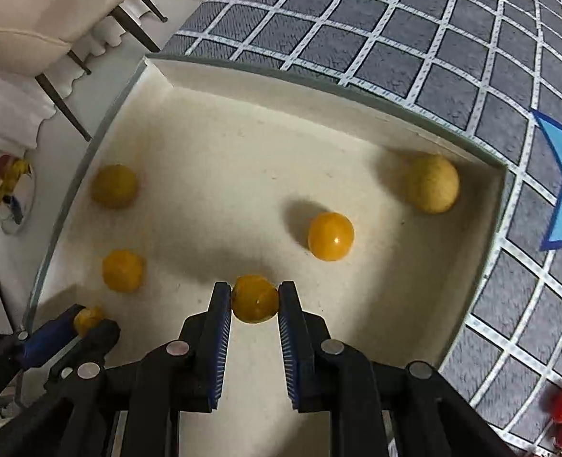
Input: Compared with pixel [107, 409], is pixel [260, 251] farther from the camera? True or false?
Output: True.
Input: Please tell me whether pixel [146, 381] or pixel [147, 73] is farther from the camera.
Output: Pixel [147, 73].
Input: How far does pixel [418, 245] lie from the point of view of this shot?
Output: About 13.1cm.
